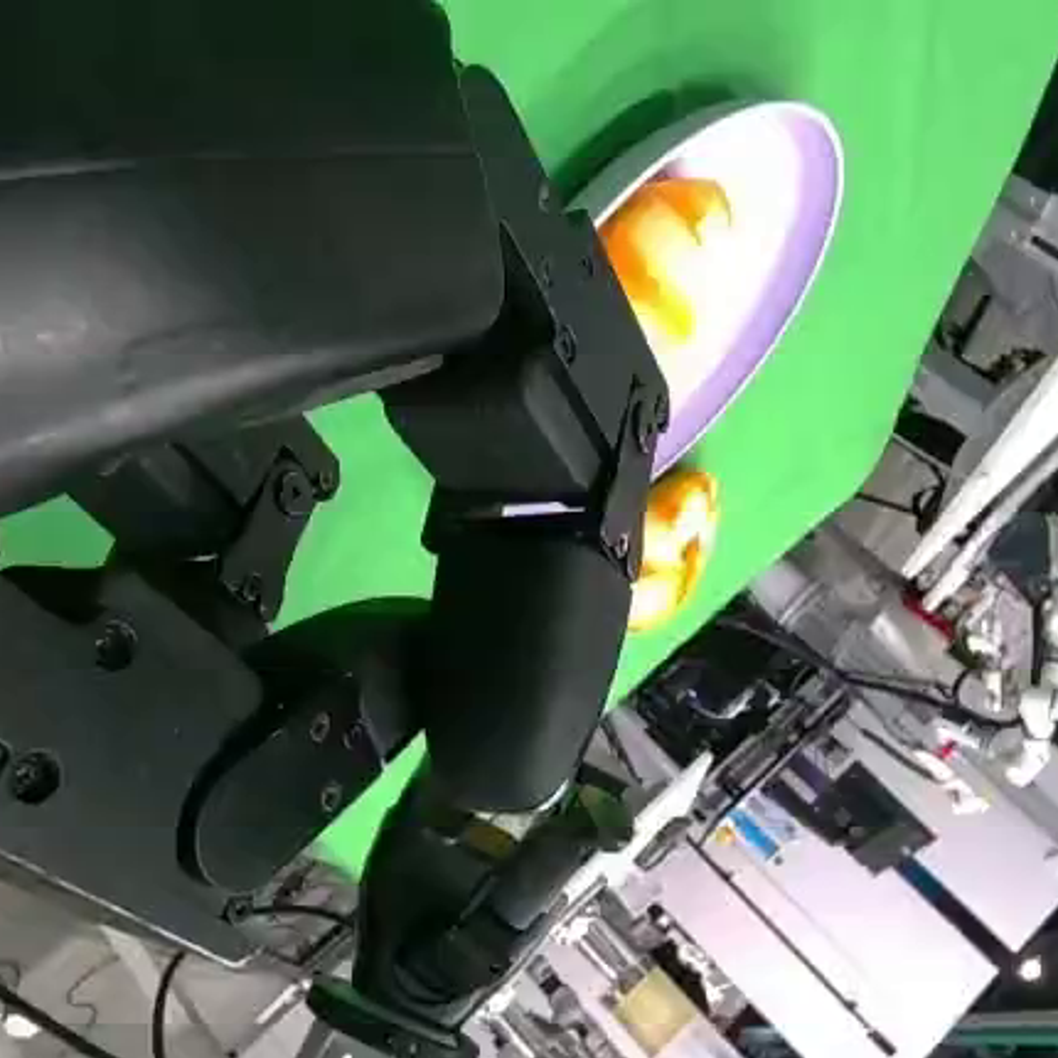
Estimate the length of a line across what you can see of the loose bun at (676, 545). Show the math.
True span: about 9.5 cm
Endpoints: (665, 623), (688, 468)
Span in pixels = sqrt((688 - 665)^2 + (623 - 468)^2) = 157 px
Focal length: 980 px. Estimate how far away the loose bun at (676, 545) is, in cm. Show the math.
Distance = focal length * true span / span in pixels = 980 * 9.5 / 157 = 59.3 cm
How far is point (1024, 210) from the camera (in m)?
1.05
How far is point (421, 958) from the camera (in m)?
0.39
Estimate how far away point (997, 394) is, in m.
1.45
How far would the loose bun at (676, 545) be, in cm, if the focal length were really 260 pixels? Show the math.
Distance = focal length * true span / span in pixels = 260 * 9.5 / 157 = 15.7 cm
